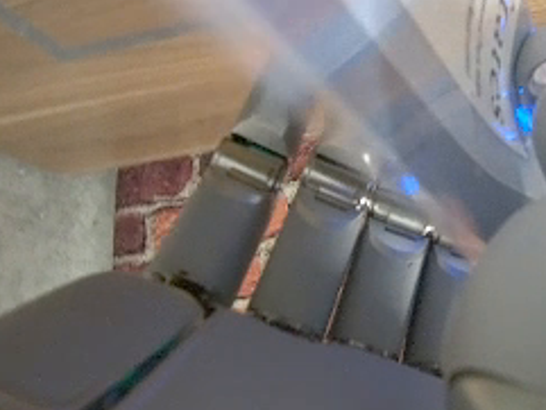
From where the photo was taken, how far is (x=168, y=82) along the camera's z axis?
579 millimetres

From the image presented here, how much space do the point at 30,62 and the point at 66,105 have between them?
78 mm

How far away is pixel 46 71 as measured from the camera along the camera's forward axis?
56.5 centimetres

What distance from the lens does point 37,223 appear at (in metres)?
0.778

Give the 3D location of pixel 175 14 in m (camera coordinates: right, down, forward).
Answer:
(-0.075, -0.149, 0.474)

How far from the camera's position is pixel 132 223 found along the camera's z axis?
773 millimetres

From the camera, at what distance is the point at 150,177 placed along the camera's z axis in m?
0.779

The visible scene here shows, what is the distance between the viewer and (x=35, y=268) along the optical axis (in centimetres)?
76.5

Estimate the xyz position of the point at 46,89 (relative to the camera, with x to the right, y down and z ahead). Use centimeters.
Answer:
(-21.6, -10.6, 59.3)

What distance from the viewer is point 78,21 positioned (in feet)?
1.602

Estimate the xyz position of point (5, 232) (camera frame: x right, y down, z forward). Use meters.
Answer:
(-0.315, 0.034, 0.735)

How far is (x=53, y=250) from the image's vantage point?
0.791 metres

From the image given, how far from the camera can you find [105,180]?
0.807 metres
